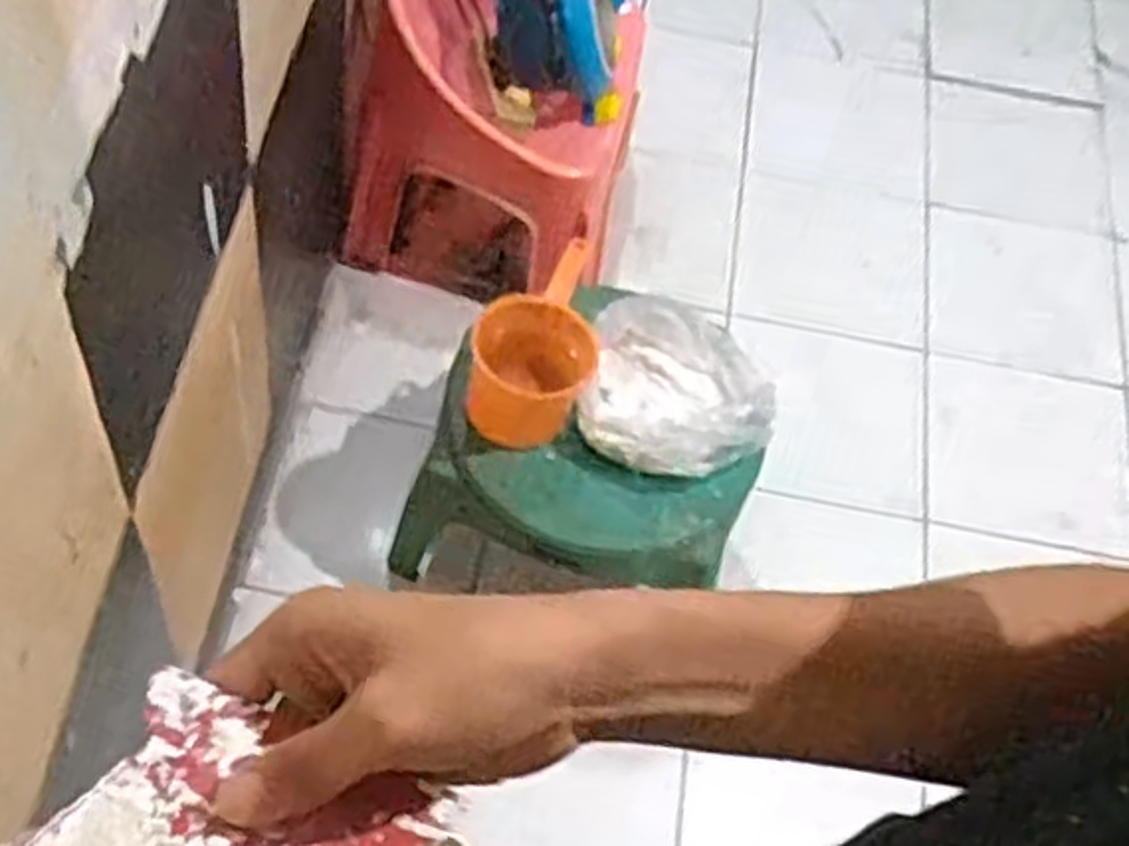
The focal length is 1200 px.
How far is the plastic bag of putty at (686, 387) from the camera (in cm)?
138.4
